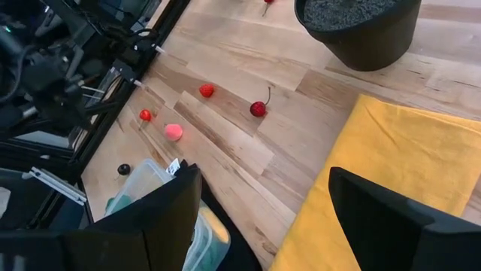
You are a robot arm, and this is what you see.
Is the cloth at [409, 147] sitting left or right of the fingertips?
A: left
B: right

B: right

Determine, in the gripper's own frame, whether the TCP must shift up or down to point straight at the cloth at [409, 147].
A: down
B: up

A: down

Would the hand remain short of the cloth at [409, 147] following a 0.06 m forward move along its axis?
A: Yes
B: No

A: Yes

